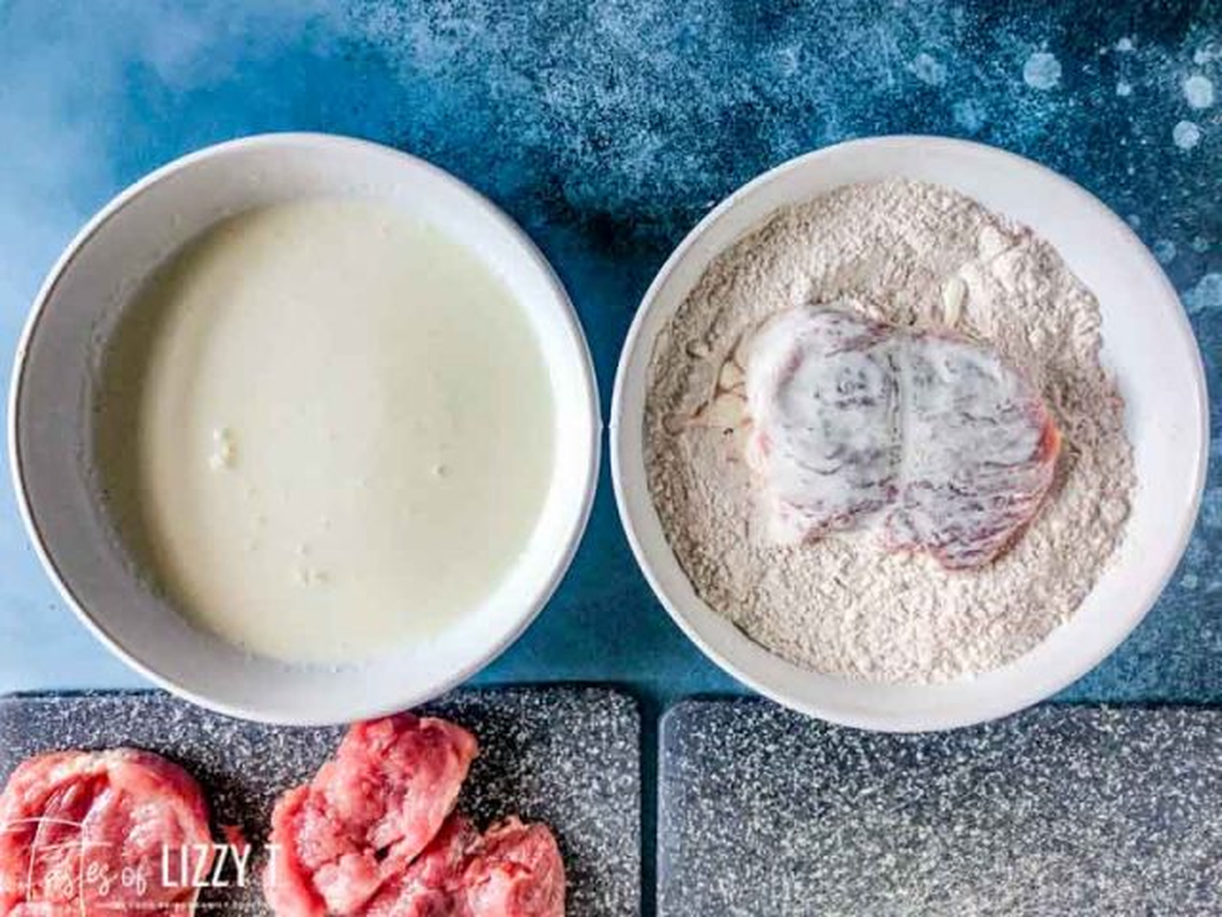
The bowl of flour at (915, 287) — how wide is it in reality?
20.3cm.
The raw meat piece at (896, 436) length?
10.5cm.
Give your best guess for how wide the bowl of milk at (302, 426) is.
20.0cm.
How wide should I open the fingers to get around the white bowl at (1127, 356)?
20.0cm.
How far from the camera would you say the raw meat piece at (896, 436) is?
74.0cm.
How far away from the viewer does the bowl of flour at (915, 287) sit?
76.2cm.
